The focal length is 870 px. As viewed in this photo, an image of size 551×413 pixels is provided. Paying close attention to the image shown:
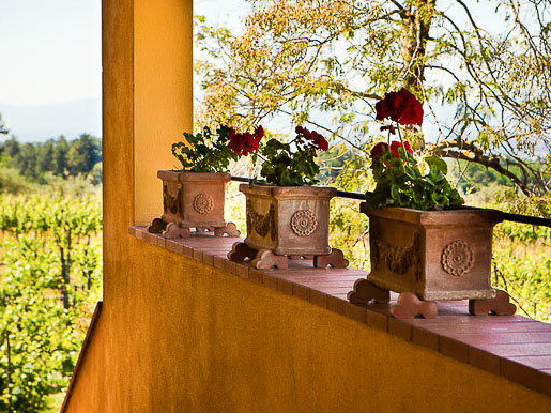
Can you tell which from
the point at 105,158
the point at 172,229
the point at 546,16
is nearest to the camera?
the point at 172,229

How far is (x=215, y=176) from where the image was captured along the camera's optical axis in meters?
3.85

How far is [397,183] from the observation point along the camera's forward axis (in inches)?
84.8

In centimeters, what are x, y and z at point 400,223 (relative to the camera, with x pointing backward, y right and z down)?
(-210, 30, 4)

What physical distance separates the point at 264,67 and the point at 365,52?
45.7 inches

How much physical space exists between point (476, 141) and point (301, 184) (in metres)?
4.75

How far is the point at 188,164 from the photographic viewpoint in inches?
157

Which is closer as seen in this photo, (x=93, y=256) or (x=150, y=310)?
(x=150, y=310)

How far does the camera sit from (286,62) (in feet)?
27.7

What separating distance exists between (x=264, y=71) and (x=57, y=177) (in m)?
6.65

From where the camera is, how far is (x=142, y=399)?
13.9 ft

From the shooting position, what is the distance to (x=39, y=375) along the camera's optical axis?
946 cm

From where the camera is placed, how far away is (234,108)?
880 cm

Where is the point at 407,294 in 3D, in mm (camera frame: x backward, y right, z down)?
(-2050, 312, 209)

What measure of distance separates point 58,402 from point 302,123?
4.39 metres

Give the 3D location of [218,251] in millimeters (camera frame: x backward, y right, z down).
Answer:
(-3412, -221, 178)

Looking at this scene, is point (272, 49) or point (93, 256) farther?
point (93, 256)

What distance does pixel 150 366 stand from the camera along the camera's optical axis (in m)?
4.12

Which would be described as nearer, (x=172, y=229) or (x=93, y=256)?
(x=172, y=229)

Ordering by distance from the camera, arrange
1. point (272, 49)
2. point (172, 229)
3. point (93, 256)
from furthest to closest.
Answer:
point (93, 256) → point (272, 49) → point (172, 229)

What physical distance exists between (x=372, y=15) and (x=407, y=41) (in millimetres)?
399

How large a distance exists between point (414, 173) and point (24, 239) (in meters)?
9.30

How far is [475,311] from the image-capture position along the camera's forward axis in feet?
6.85
